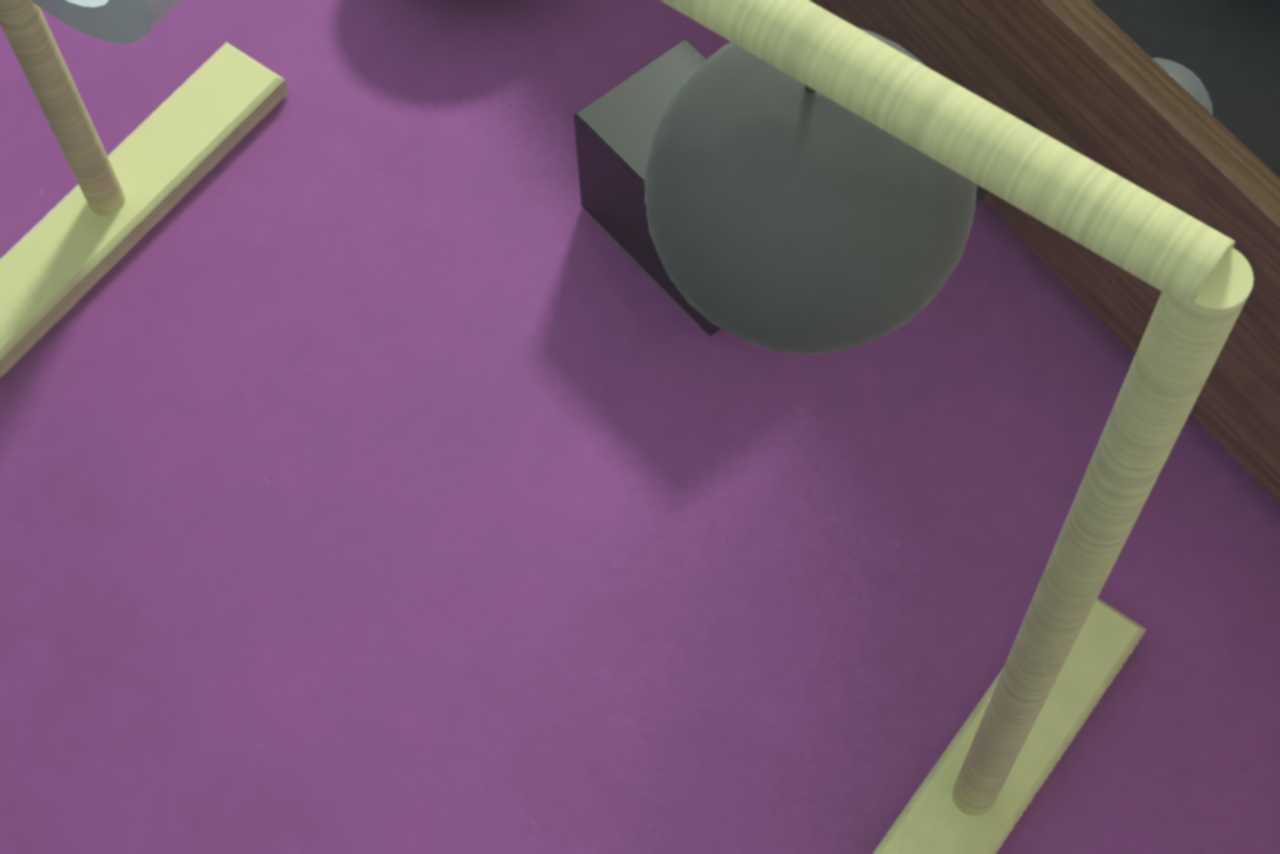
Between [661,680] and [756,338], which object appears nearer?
[756,338]

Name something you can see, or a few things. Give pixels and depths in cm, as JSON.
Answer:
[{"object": "ball", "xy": [797, 210], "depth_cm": 36.3}]

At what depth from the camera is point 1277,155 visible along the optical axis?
2.311ft

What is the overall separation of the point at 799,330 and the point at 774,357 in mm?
310

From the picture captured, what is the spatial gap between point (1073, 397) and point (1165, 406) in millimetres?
326

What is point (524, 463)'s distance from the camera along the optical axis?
2.208ft

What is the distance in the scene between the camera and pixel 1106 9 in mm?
736

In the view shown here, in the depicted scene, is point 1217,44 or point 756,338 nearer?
point 756,338

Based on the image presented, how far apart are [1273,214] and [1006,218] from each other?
14.3cm

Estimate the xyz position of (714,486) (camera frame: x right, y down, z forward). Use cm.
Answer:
(2.5, 2.0, 66.8)

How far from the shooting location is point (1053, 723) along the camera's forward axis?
2.017 feet

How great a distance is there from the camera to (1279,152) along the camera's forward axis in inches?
27.75

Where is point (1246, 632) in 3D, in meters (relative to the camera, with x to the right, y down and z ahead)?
(0.199, 0.067, 0.640)

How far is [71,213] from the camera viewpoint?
0.709 metres

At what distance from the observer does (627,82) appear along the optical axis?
67.4 cm

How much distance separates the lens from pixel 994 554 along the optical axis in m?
0.654

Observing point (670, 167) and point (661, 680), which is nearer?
point (670, 167)

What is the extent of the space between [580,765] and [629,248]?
0.628ft
